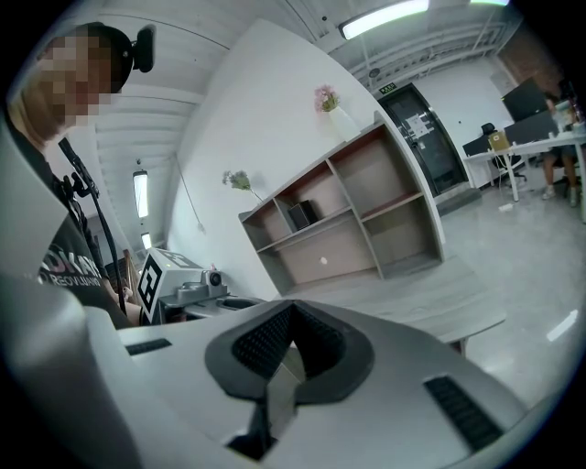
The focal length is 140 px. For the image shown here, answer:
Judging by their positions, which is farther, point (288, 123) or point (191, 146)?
point (191, 146)

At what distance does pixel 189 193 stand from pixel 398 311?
2.06 m

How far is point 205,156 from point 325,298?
4.920 ft

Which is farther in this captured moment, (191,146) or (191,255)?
(191,255)

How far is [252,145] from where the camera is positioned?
30.20 inches

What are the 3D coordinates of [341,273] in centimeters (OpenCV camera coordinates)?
(24.2, 19.3, 67.4)

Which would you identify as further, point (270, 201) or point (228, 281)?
point (228, 281)

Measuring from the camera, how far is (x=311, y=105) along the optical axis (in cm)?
53.0

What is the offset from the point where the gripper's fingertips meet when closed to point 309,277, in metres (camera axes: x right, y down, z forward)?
(0.098, 0.188, 0.677)

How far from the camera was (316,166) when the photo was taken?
50.1 cm

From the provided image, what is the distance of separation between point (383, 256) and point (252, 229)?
690 millimetres

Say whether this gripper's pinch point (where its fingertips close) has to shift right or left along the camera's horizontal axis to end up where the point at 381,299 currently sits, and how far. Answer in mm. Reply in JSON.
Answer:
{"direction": "right", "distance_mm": 289}

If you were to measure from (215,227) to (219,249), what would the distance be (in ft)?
0.74

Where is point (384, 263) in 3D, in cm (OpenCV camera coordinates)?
(39.4, 12.2, 54.4)

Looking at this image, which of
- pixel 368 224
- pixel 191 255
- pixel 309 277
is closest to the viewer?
pixel 368 224

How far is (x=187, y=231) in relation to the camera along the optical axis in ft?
5.63

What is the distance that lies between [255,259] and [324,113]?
100.0cm

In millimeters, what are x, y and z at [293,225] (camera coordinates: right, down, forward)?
(-3, -43, 621)

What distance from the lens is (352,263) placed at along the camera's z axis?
63.3cm

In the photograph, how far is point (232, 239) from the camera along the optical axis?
3.700 ft

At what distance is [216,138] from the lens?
94.2cm

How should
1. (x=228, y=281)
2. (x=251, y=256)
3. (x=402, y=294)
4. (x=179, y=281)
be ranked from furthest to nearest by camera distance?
1. (x=228, y=281)
2. (x=251, y=256)
3. (x=402, y=294)
4. (x=179, y=281)

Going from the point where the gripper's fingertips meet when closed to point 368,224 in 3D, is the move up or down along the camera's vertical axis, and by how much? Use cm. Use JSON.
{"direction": "up", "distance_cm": 9.7}

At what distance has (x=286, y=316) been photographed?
0.10 meters

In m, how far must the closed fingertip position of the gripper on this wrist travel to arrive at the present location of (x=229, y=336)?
0.06

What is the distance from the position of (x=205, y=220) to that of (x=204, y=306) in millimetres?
1462

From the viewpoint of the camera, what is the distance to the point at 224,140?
895mm
